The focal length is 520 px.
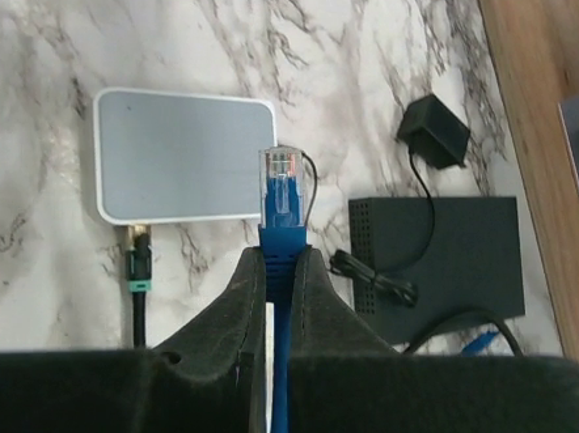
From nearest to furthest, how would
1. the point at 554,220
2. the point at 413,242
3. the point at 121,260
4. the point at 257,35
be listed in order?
the point at 121,260
the point at 257,35
the point at 413,242
the point at 554,220

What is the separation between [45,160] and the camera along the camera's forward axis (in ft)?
0.852

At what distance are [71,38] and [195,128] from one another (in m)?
0.079

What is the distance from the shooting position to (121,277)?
0.276 metres

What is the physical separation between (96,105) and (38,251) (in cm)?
7.7

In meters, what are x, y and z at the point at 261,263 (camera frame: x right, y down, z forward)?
(-0.007, 0.012, 0.130)

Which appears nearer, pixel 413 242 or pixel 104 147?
pixel 104 147

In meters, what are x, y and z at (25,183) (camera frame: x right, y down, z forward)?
(-0.129, -0.016, 0.255)

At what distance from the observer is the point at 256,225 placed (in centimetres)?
32.0

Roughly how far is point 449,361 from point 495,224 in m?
0.399

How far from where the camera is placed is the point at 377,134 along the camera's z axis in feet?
1.237

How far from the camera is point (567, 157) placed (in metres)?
0.486

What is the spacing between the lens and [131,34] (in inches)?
11.23

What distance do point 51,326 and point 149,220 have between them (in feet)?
0.228

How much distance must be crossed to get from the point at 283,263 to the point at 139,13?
0.710 ft

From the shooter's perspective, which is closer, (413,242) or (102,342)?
(102,342)

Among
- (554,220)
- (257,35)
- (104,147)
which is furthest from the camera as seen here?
(554,220)

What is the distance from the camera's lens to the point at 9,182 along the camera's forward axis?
0.251m

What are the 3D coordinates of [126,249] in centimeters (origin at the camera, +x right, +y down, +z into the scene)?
(-8.6, 1.7, 27.7)

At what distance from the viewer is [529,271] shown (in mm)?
464

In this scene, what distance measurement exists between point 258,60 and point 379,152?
0.369 feet

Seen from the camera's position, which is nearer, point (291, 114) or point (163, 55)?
point (163, 55)

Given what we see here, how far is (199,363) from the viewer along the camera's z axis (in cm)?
7.2
